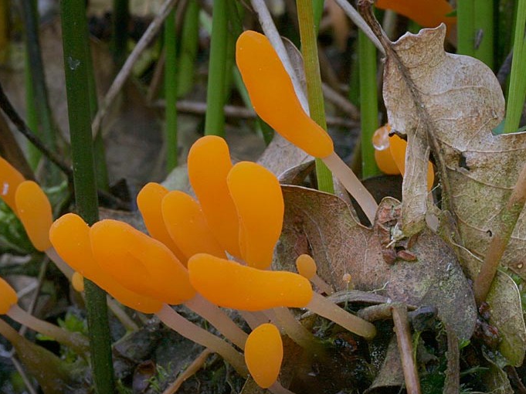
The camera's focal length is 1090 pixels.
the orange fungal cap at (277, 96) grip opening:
0.4cm
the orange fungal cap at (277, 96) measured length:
1.4cm
